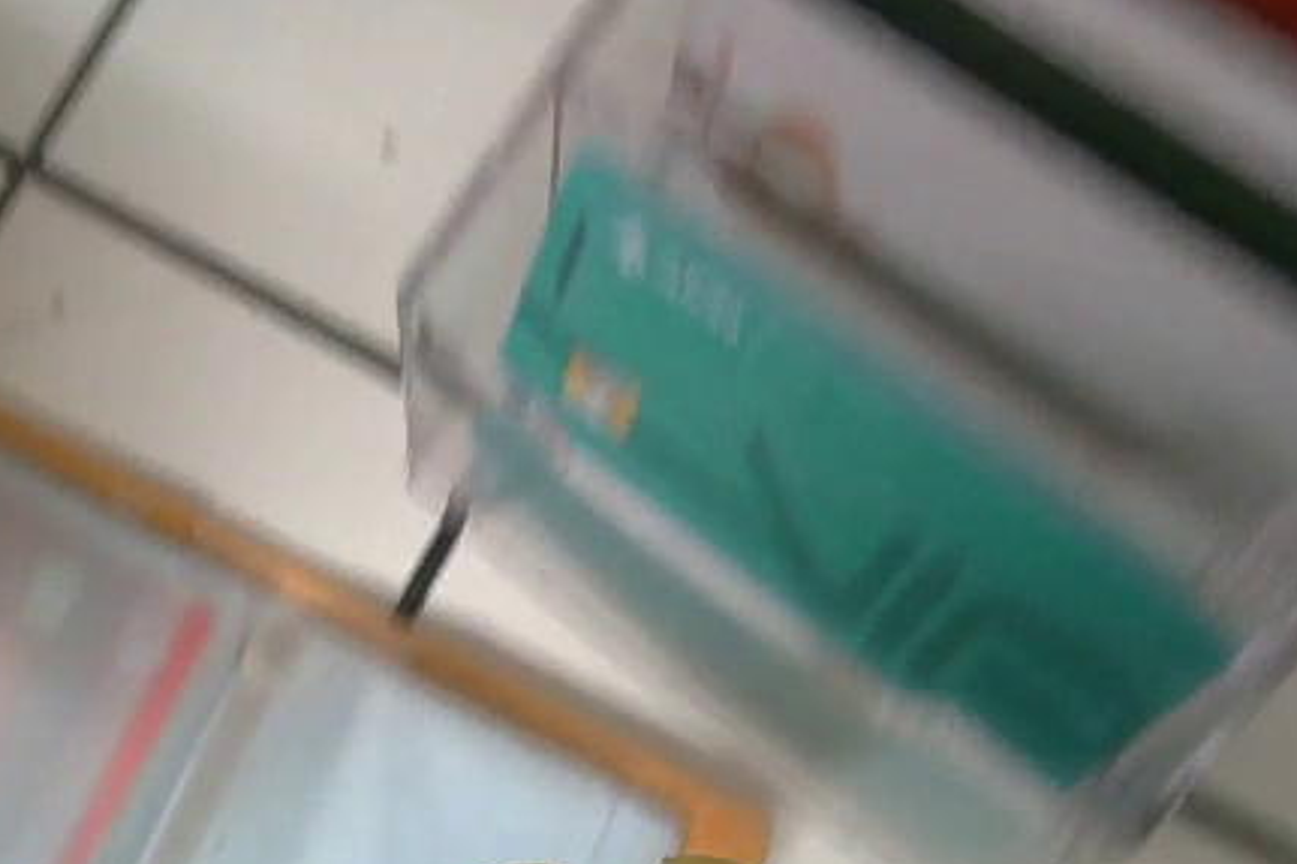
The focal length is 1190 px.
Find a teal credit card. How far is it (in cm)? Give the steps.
Location: (729, 395)
Edge pixels: (543, 249), (1149, 725)
Apparent span = sqrt((1149 - 543)**2 + (725 - 249)**2) = 771 px
Physical span ~ 9.0 cm
Depth = focal length * physical span / apparent span = 1190 * 9.0 / 771 = 13.9 cm
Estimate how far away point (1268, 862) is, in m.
0.161
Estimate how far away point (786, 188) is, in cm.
15.3
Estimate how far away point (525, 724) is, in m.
0.177
